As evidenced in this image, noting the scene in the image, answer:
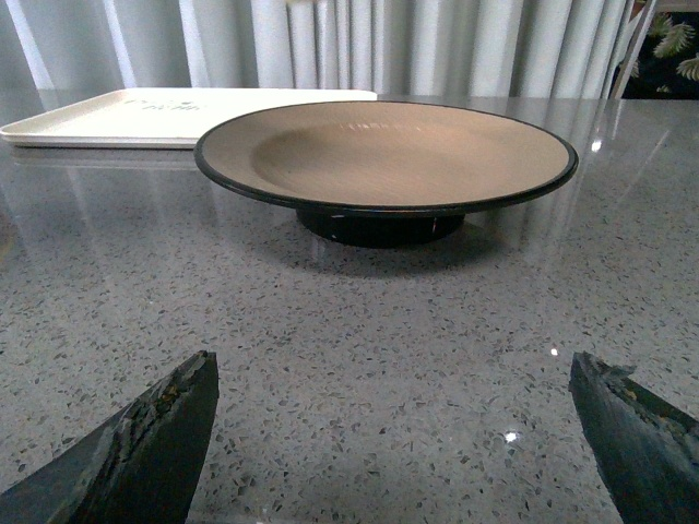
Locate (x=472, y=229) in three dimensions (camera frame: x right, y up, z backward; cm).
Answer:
(7.7, 2.4, -27.3)

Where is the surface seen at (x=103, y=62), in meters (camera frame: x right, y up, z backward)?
(-0.426, 0.354, -0.744)

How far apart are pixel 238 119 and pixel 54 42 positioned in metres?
0.643

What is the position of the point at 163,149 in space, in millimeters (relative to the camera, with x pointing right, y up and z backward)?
(-186, 118, -430)

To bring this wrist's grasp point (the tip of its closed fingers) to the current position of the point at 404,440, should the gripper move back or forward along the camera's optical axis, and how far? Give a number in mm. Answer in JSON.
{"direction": "forward", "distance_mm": 39}

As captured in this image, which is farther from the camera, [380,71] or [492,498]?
[380,71]

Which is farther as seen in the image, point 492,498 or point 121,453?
point 492,498

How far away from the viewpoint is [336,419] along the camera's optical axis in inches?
5.76

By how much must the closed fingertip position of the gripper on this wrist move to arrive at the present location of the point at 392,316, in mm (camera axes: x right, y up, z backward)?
(11, 0, -96)

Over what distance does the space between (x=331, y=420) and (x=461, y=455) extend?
43 millimetres

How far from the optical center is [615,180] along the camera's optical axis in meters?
0.351

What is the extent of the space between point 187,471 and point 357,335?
0.105 metres

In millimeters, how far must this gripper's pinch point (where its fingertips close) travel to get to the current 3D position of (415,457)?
51

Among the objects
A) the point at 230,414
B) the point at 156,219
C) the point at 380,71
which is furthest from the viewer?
the point at 380,71

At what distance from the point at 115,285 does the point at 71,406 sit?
82 mm

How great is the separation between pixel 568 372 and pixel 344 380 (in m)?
0.085

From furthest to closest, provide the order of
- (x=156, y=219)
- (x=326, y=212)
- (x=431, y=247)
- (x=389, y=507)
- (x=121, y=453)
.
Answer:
1. (x=156, y=219)
2. (x=431, y=247)
3. (x=326, y=212)
4. (x=389, y=507)
5. (x=121, y=453)

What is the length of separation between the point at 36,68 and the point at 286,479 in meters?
0.875

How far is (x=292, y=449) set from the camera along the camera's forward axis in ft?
0.448

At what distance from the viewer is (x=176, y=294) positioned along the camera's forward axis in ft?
0.699

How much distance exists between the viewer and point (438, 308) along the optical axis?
0.202 meters

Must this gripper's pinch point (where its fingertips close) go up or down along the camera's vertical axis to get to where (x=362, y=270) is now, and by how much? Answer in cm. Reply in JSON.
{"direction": "up", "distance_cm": 2.1}

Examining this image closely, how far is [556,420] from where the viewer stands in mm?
145

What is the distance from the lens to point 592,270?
0.230 m

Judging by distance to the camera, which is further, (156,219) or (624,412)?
(156,219)

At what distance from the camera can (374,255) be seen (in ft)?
0.804

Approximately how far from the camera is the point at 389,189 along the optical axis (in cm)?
28.6
